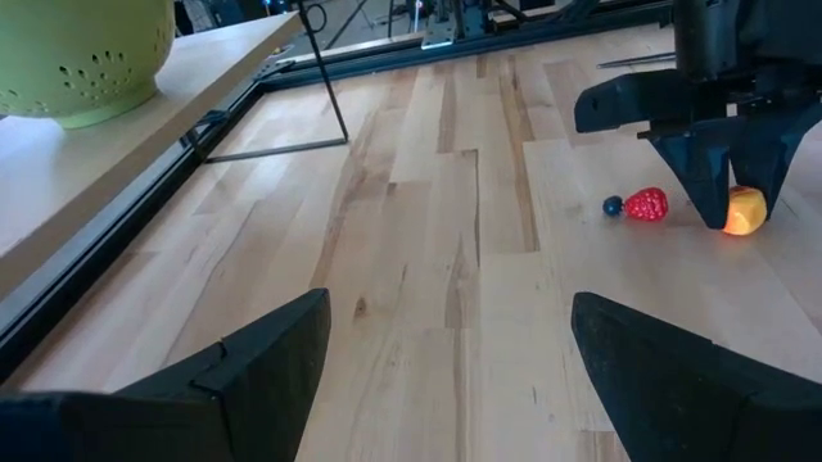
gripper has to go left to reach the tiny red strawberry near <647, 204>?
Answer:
no
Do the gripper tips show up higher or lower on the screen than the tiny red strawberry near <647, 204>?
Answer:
lower
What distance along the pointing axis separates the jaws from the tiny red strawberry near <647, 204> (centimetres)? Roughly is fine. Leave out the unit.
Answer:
18
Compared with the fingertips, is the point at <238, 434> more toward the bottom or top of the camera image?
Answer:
bottom
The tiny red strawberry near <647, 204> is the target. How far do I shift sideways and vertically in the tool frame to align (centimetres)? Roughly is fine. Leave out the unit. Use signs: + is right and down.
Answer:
+15, +2
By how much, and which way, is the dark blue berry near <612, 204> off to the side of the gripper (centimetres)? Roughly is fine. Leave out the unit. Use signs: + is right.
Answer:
+13
